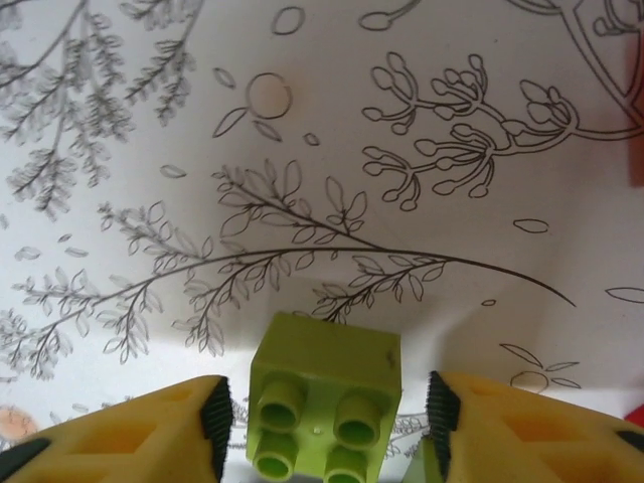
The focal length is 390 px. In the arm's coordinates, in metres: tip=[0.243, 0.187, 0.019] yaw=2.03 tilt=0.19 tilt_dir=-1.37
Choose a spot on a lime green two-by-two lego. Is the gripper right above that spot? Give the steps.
Lime green two-by-two lego: pixel (323, 403)
Going straight down, the gripper lands at: (329, 390)
Offset right in the picture ≈ 0.000 m
Offset up in the picture ≈ 0.005 m (measured parallel to the ground, though from here the point appears below the landing spot)
Picture right, in the arm's axes = (cos(yaw), sin(yaw)) = (cos(2.03), sin(2.03)) = (-0.443, 0.896)
Picture up, in the arm's axes = (-sin(yaw), cos(yaw)) = (-0.896, -0.443)
Move = offset right × picture right + offset up × picture up = 0.000 × (-0.443, 0.896) + 0.005 × (-0.896, -0.443) = (-0.004, -0.002) m
Goal = tip + move = (0.243, 0.187) + (-0.004, -0.002) = (0.239, 0.185) m
Length of the move = √((-0.004)² + (-0.002)²) = 0.004 m
Lined up (within 0.02 m)? 0.004 < 0.02, so yes
